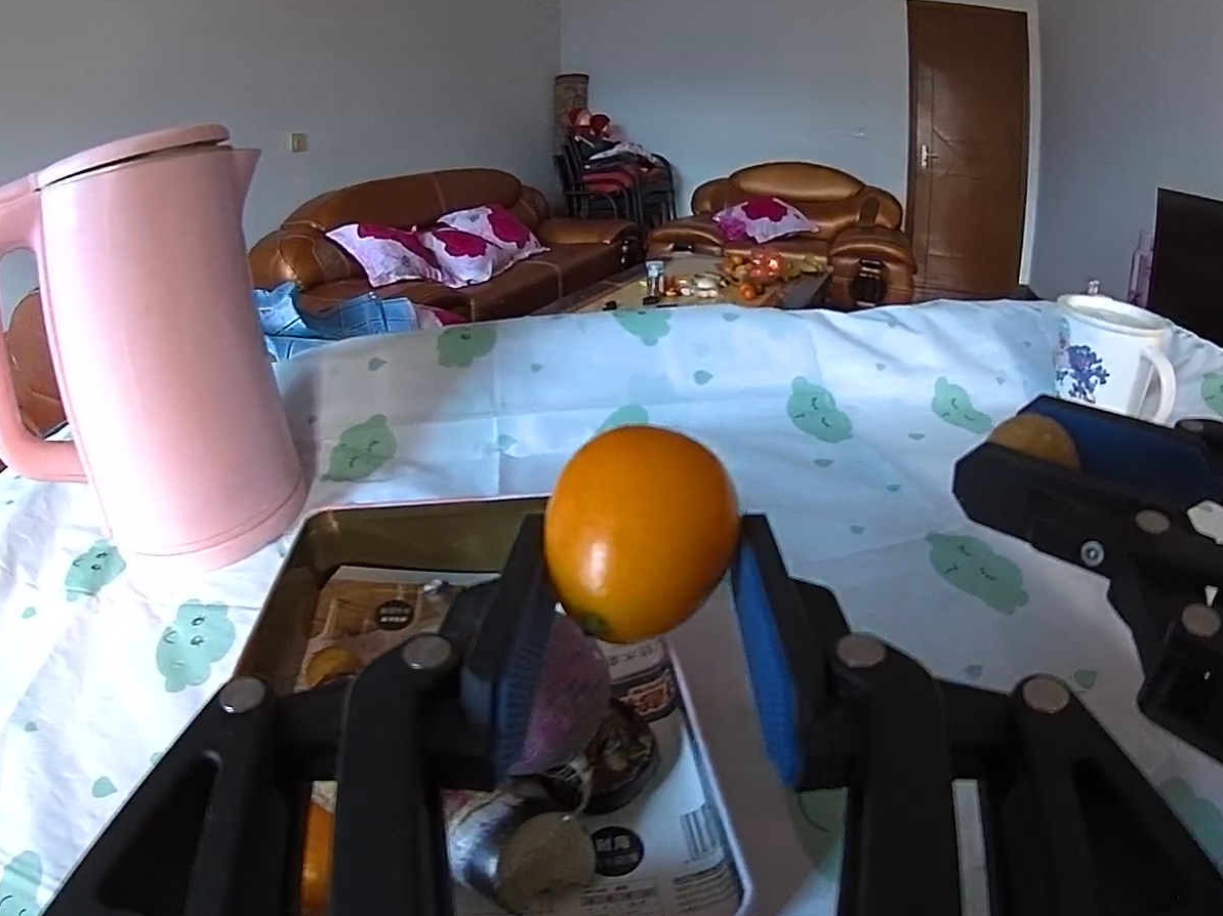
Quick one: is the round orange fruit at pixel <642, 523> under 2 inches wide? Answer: Yes
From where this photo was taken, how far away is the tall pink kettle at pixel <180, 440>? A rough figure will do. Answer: Roughly 26 centimetres from the viewpoint.
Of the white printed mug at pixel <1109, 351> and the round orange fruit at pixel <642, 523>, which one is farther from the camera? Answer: That would be the white printed mug.
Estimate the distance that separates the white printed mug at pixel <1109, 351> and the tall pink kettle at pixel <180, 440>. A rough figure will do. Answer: It comes to 59 centimetres.
